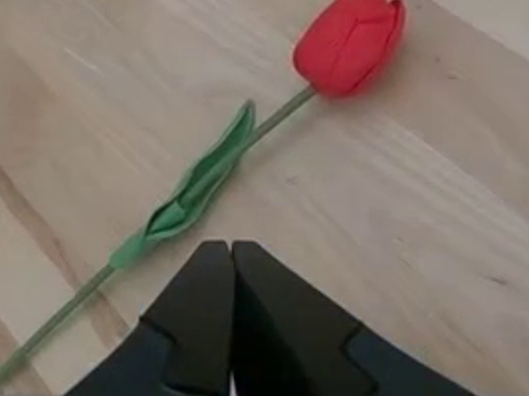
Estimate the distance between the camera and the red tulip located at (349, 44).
24.0 cm.
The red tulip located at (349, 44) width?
3.1 cm.
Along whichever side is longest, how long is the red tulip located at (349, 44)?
4.4 cm.
